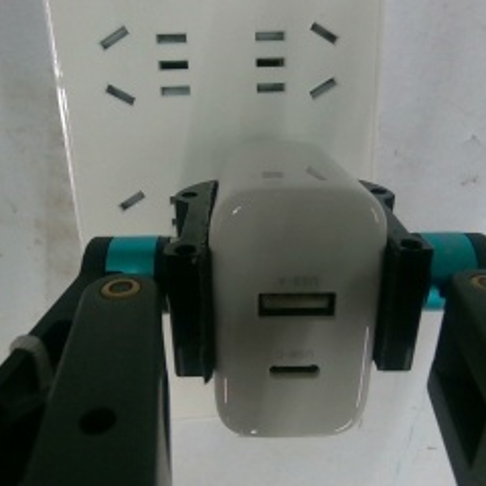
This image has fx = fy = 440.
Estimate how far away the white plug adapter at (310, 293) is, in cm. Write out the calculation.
Actual size ≈ 2.7 cm
Edges: (214, 281), (376, 302)
Size in the image = √((376 − 214)² + (302 − 281)²) = 163 px
Depth = focal length × actual size ÷ size in the image = 440 × 2.7 ÷ 163 = 7.3 cm
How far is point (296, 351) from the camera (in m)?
0.075
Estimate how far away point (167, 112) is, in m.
0.117
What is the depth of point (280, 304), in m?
0.073
